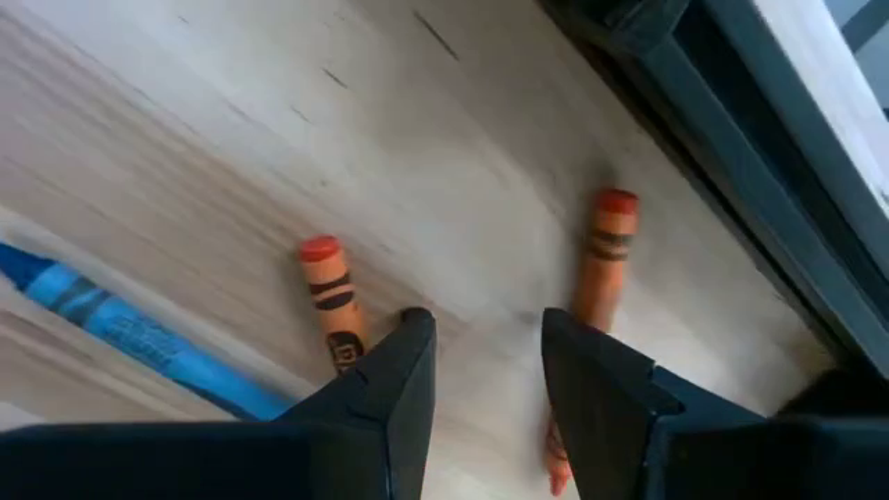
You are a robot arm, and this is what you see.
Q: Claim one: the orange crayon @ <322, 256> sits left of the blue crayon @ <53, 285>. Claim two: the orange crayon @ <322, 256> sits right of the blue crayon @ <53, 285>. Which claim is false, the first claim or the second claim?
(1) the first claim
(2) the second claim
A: (1) the first claim
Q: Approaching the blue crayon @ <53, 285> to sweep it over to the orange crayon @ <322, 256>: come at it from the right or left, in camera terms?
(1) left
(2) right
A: (1) left
